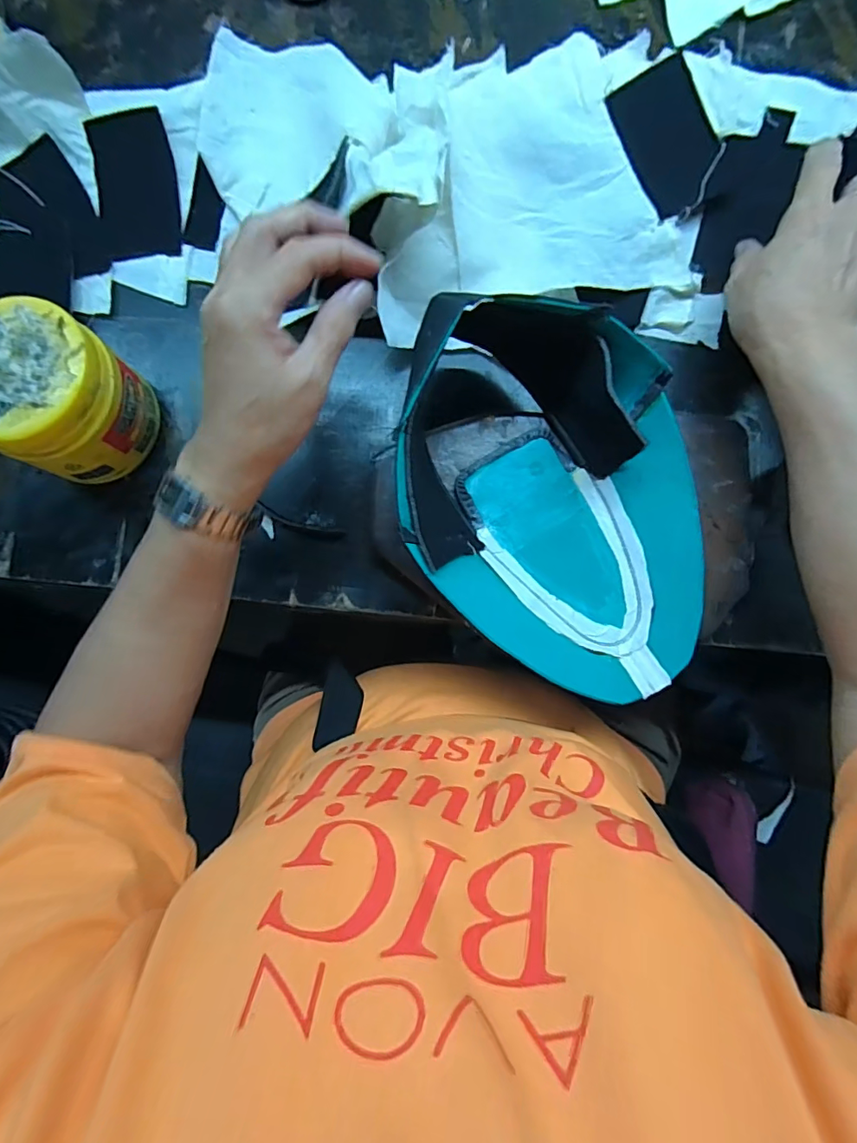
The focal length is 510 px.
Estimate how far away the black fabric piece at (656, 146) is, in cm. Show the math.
Edge pixels: (637, 75), (697, 209)
True size ≈ 10.9 cm
Size in pixels = √((697 − 637)² + (209 − 75)²) = 147 px
Depth = focal length × true size / size in pixels = 510 × 10.9 / 147 = 37.8 cm
